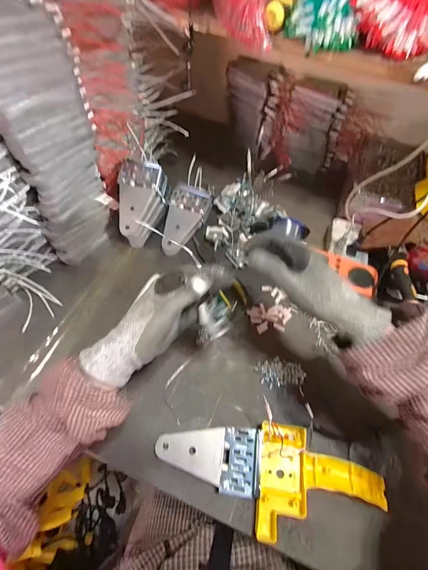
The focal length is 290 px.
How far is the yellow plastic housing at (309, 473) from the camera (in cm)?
37.2
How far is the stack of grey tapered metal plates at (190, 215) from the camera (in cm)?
57.4
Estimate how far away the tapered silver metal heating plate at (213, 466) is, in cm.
38.6
